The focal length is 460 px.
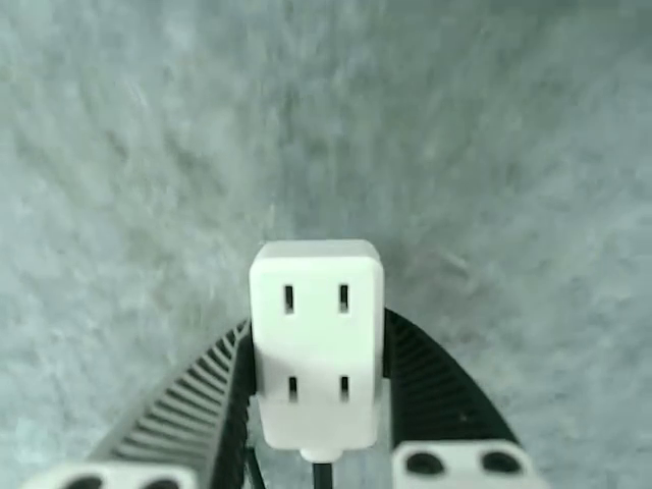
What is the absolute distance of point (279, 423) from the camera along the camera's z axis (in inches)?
4.36

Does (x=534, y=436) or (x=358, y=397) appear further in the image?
(x=534, y=436)

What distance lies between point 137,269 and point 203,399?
0.073 meters

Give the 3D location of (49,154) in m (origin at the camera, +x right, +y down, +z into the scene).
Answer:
(-0.073, -0.024, 0.127)

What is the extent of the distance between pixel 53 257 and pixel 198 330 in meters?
0.052

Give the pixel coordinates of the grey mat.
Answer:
[154,153]

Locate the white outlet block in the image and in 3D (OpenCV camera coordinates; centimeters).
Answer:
(317, 276), at (0.0, 0.8, 10.0)

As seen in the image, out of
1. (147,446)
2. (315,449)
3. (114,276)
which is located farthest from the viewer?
(114,276)

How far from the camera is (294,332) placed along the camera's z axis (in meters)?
0.104

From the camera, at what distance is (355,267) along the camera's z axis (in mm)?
98

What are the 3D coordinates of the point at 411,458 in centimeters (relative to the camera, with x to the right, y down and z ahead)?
(1.5, 3.4, 7.4)

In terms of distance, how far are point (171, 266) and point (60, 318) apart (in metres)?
0.057

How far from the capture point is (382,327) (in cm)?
10.4

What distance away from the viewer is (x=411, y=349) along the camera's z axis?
0.346 ft

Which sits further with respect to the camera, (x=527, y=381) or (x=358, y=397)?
(x=527, y=381)

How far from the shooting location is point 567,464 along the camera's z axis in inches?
7.20

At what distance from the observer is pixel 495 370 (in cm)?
14.9

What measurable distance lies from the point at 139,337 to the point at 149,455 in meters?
0.100

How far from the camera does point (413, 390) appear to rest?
91mm
